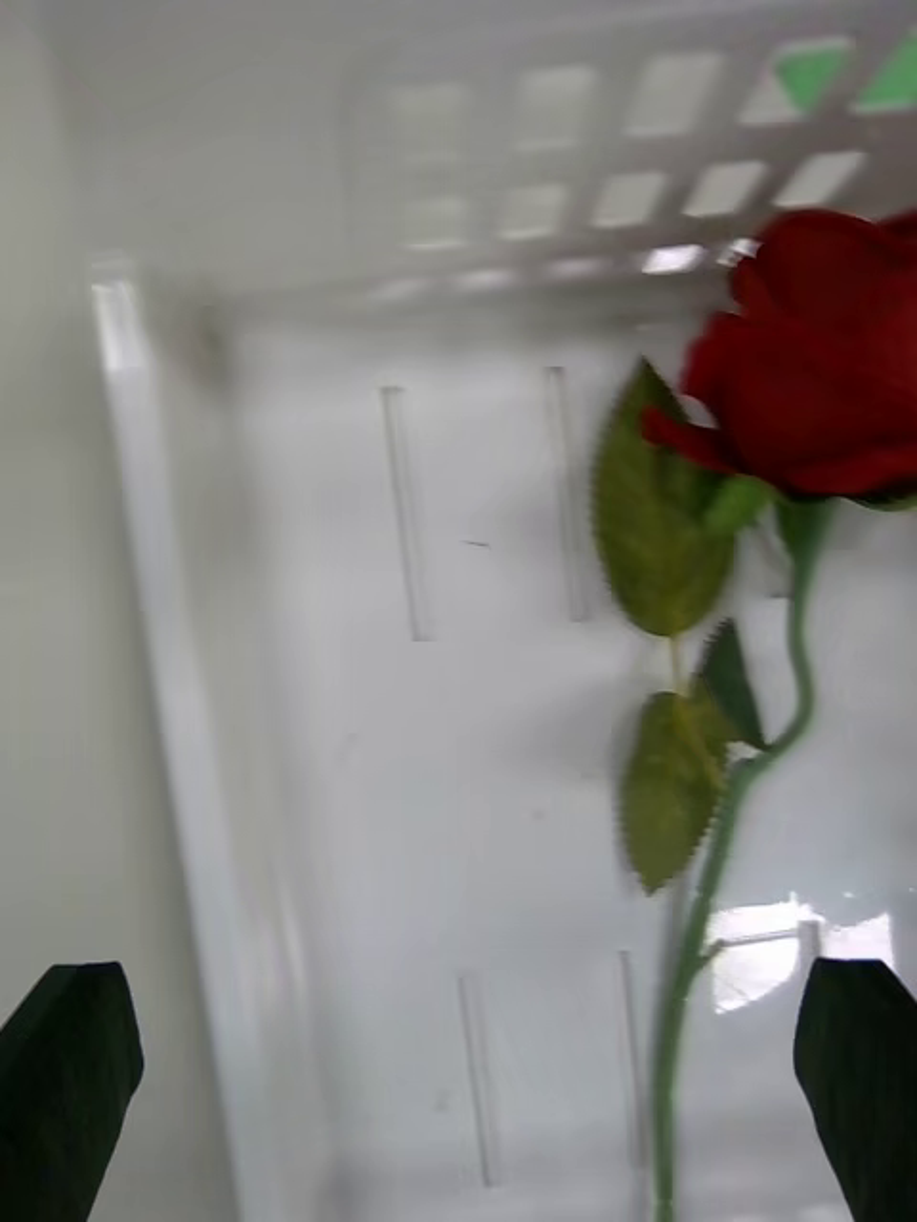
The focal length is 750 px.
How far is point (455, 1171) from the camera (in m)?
0.23
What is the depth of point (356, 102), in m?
0.14
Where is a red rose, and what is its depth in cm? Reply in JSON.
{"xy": [820, 354], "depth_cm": 15.2}
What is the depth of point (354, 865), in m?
0.23
